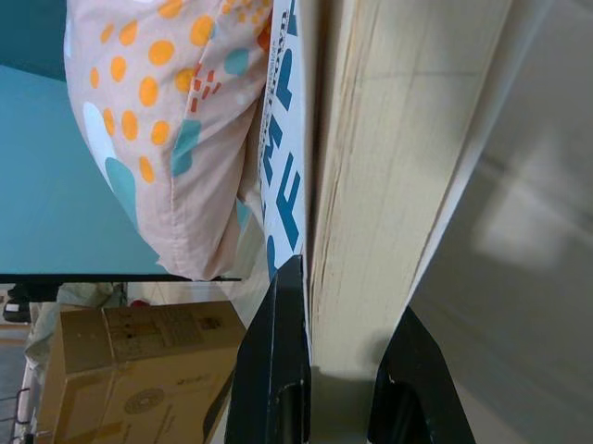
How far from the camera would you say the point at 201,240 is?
Looks like 35.7 cm.
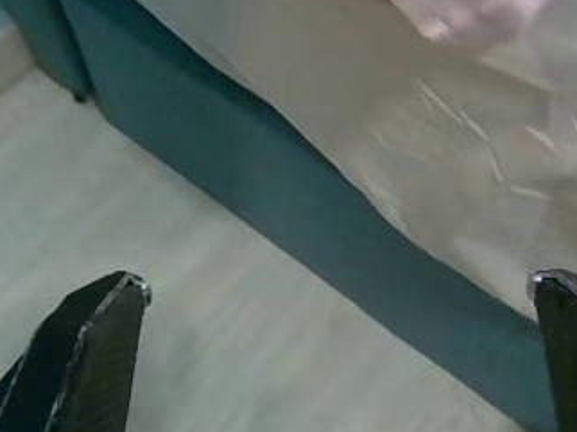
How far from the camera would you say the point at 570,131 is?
Looks like 32.9 cm.
